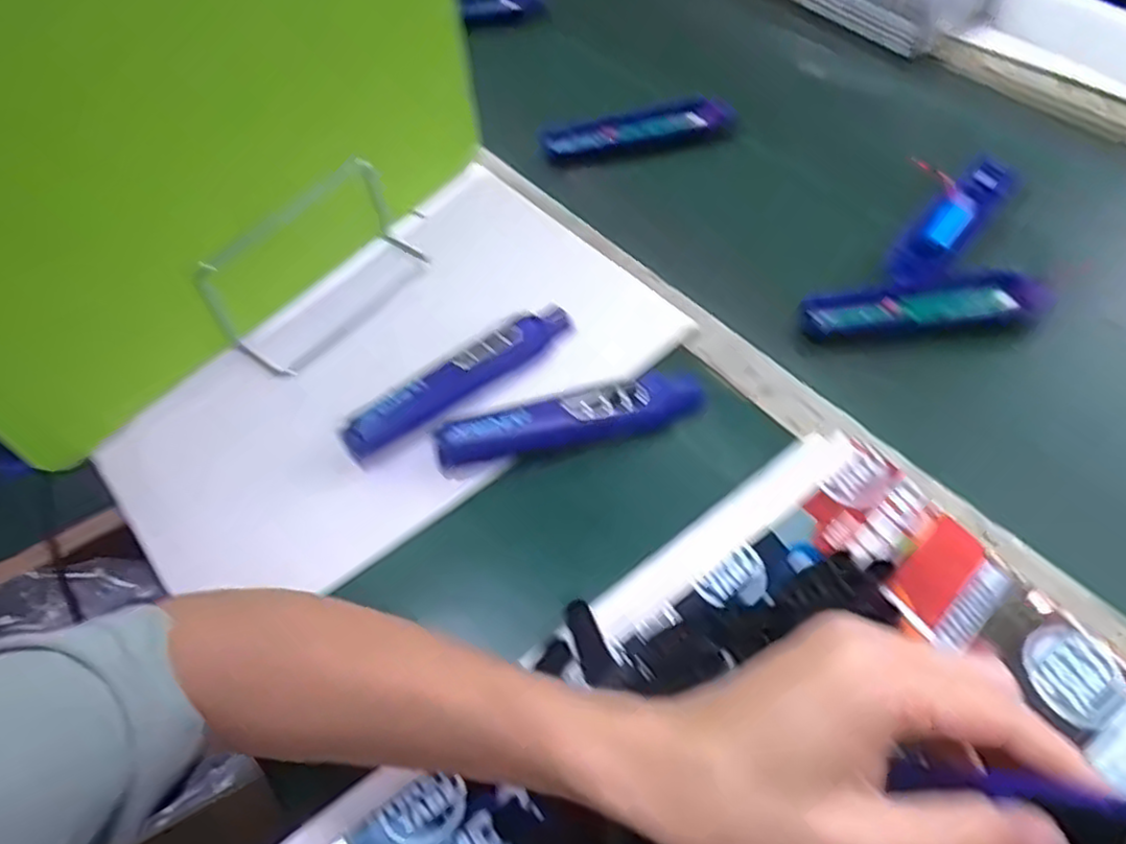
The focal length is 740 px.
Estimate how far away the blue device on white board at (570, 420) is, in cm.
47.4
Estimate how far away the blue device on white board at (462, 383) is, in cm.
49.6
